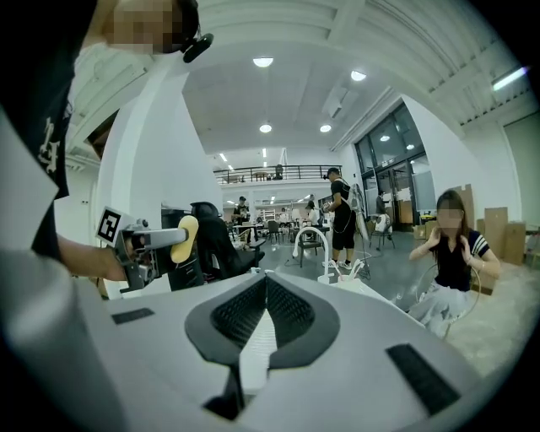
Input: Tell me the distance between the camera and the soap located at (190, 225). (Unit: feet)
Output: 0.7 ft
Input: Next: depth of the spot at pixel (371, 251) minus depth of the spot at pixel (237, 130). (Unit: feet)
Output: -11.5 ft
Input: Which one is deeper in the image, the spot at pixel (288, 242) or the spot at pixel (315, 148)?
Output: the spot at pixel (315, 148)
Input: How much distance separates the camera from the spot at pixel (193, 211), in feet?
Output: 3.2 ft
